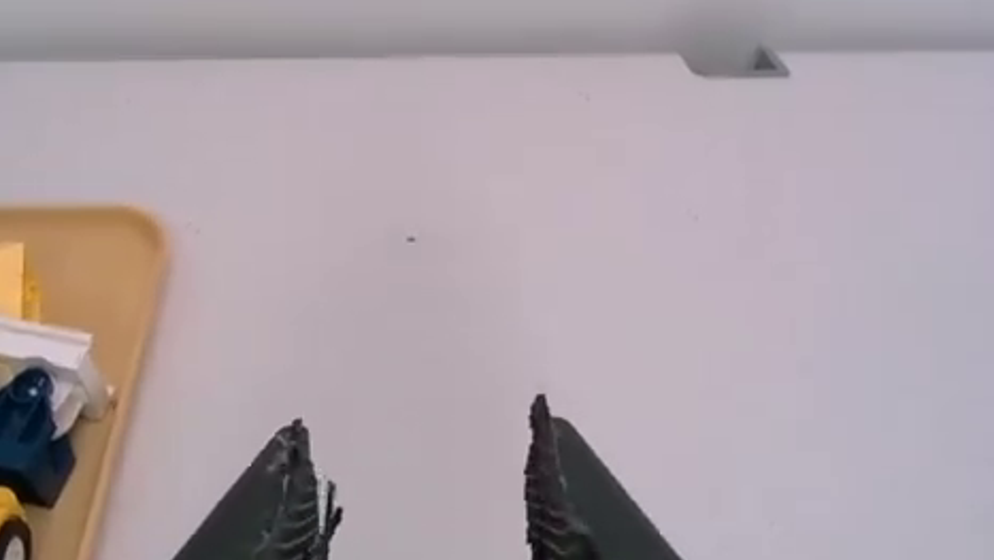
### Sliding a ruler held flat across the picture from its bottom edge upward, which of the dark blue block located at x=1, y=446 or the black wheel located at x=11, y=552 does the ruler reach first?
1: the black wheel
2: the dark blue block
1: the black wheel

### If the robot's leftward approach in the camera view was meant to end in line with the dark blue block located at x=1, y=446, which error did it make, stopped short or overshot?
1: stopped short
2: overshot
1: stopped short

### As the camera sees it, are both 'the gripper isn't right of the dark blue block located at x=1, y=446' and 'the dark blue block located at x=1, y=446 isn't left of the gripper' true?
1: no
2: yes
1: no

